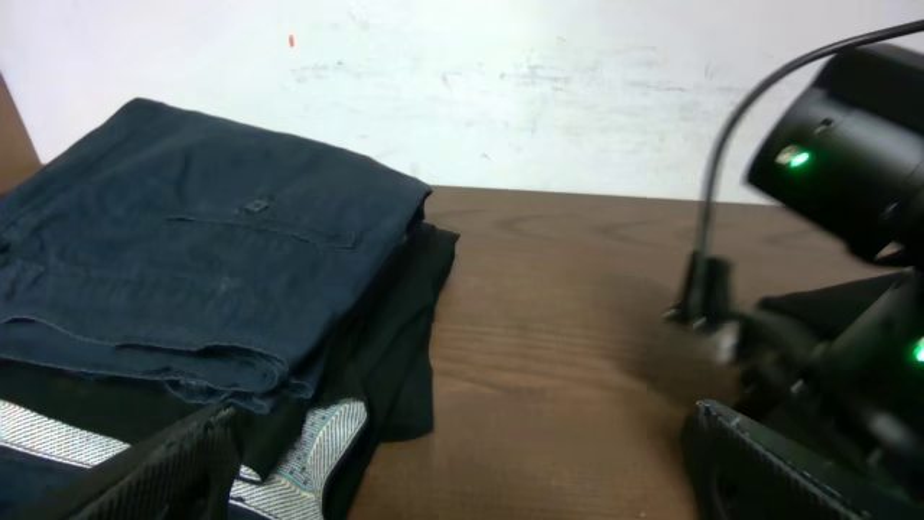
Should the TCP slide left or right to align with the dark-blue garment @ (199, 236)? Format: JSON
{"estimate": "left"}
